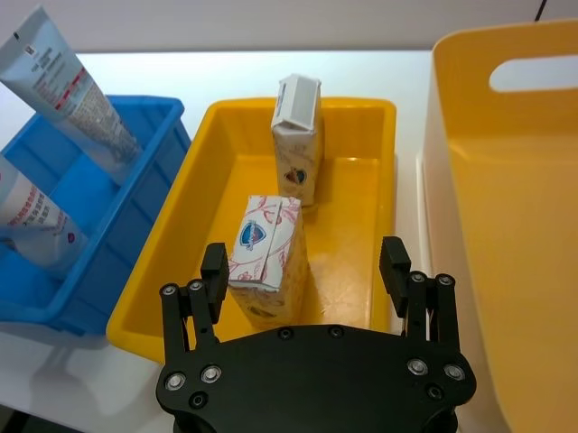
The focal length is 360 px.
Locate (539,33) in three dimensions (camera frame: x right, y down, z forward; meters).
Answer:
(0.199, -0.145, 0.280)

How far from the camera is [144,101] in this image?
1.246 feet

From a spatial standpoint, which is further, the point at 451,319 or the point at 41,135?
the point at 41,135

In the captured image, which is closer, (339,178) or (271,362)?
(271,362)

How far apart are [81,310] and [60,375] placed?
0.067m

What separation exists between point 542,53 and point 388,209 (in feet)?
0.633

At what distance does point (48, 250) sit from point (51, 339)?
82 mm

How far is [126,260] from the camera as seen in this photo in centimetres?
32.0

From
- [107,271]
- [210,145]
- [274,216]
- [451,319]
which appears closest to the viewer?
[451,319]

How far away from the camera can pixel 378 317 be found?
0.218 meters

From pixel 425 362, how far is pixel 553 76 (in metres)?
0.450

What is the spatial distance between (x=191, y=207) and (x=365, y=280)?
0.534 feet

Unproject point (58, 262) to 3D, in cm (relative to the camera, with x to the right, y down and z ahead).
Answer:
(-20.7, 4.1, 31.5)

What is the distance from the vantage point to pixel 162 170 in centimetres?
35.5

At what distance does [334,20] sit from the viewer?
1.567 feet

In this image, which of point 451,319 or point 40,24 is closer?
point 451,319

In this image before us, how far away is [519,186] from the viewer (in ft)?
1.075

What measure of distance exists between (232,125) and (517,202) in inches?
11.11

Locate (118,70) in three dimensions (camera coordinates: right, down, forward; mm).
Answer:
(-274, -234, 565)

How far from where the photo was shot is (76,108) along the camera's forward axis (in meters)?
0.312

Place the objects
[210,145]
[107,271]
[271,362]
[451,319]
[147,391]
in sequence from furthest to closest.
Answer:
[210,145] → [107,271] → [147,391] → [451,319] → [271,362]

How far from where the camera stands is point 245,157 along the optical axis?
0.401 meters

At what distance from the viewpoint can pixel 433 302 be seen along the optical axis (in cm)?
15.1
